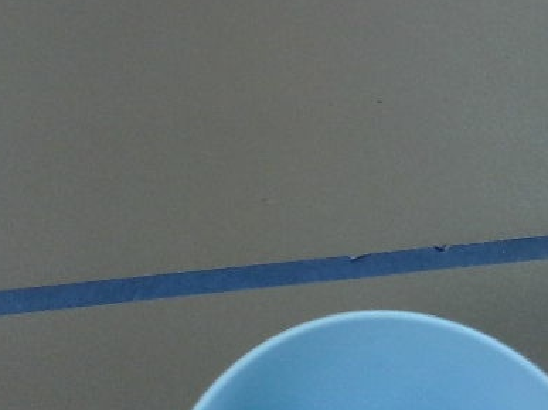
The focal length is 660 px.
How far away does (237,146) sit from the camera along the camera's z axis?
268 mm

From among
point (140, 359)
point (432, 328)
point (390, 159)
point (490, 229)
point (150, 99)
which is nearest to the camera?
point (432, 328)

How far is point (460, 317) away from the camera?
0.215m

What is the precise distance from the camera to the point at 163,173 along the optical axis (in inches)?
10.24

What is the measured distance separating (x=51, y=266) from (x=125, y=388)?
0.182 feet

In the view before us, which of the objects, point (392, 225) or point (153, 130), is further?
point (153, 130)

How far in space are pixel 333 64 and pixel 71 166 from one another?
4.73 inches

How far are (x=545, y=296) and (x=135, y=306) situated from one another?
139mm

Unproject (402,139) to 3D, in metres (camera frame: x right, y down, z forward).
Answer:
(0.053, -0.027, 0.267)

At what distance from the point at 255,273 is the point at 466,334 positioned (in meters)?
0.093

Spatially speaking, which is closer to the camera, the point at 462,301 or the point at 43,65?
the point at 462,301

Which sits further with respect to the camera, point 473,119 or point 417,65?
point 417,65

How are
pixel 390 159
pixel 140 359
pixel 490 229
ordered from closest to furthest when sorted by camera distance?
1. pixel 140 359
2. pixel 490 229
3. pixel 390 159

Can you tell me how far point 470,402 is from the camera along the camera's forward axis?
157mm

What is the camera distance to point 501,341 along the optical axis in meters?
0.209

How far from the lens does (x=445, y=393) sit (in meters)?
0.159

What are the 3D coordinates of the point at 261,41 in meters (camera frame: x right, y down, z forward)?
(-0.006, -0.076, 0.308)

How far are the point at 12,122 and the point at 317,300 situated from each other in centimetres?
15.1

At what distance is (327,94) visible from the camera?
0.935ft

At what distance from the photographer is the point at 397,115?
0.276 m

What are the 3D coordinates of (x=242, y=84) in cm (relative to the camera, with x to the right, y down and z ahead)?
(-1.3, -5.3, 29.1)

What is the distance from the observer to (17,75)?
0.298 m

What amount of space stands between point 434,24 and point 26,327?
0.222 m
